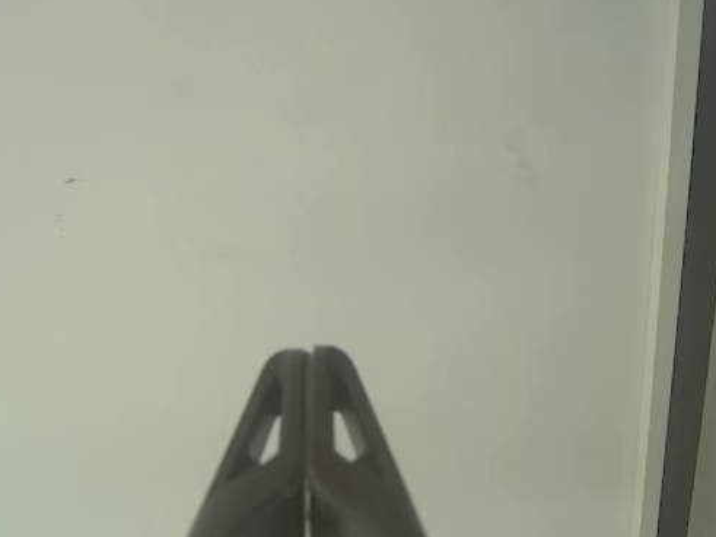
**Question:** Compare the depth of the spot at pixel 585,263 and the spot at pixel 158,146; which is closer to the camera?
**Answer:** The spot at pixel 158,146

**Question:** Compare the depth of the spot at pixel 156,60 and the spot at pixel 311,317; which is closer to the camera?
**Answer:** The spot at pixel 156,60

**Question:** Camera distance of the spot at pixel 123,420?
**Answer:** Approx. 24.5 in

**Question:** Give me the range from the camera to the spot at pixel 261,269.
**Answer:** Approx. 24.1 in

**Question:** Report the depth value at the spot at pixel 73,159.
**Answer:** Approx. 21.9 in

